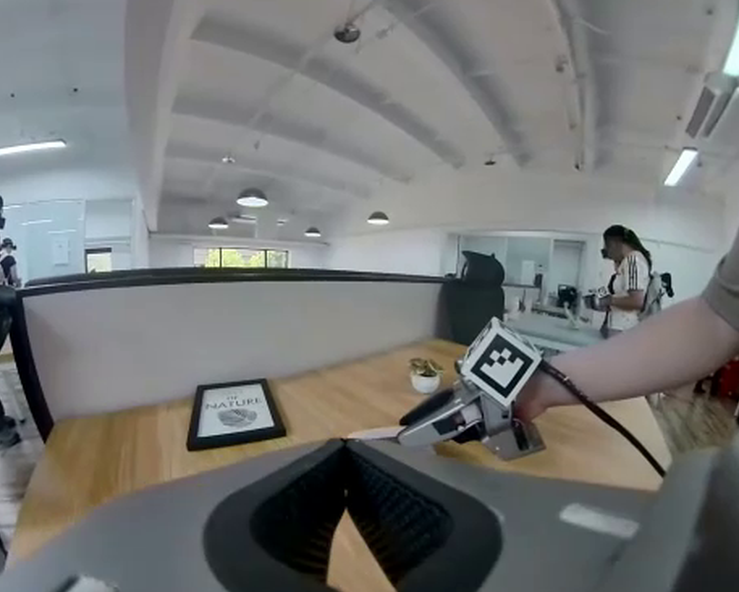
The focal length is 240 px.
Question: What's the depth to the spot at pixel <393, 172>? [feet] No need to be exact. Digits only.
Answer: 19

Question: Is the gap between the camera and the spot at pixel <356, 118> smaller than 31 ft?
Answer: Yes.

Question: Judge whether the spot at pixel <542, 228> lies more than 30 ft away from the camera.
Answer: No.

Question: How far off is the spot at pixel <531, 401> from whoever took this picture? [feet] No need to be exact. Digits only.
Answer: 1

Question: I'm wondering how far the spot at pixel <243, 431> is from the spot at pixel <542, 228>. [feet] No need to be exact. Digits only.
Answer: 20

